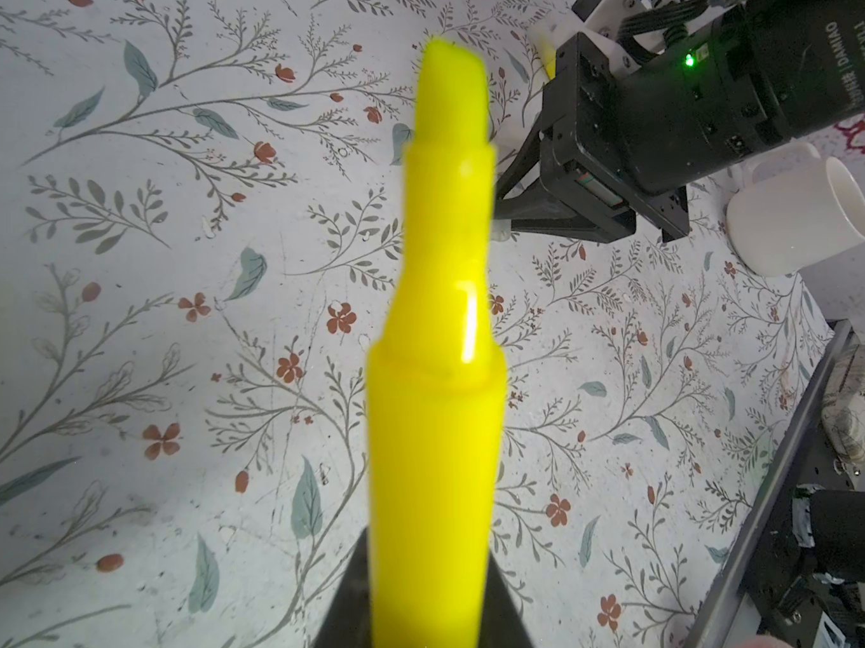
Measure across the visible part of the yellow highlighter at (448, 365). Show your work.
Actual span ≈ 1.6 cm
Edges: (368, 364), (505, 366)
Span in pixels = √((505 - 368)² + (366 - 364)²) = 137 px
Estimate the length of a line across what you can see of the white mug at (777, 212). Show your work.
Actual span ≈ 13.3 cm
Edges: (728, 234), (854, 180)
Span in pixels = √((854 - 728)² + (234 - 180)²) = 137 px
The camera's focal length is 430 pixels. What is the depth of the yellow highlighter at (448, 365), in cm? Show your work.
Depth = focal length × actual span / span in pixels = 430 × 1.6 / 137 = 5.0 cm
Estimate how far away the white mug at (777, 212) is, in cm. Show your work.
Depth = focal length × actual span / span in pixels = 430 × 13.3 / 137 = 41.7 cm
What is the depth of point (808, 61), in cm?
14.6
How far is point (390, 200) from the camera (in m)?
0.251
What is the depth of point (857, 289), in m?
0.533
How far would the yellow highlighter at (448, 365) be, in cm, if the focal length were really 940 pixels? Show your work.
Depth = focal length × actual span / span in pixels = 940 × 1.6 / 137 = 11.0 cm
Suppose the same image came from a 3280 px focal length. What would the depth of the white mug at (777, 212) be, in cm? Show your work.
Depth = focal length × actual span / span in pixels = 3280 × 13.3 / 137 = 318.4 cm
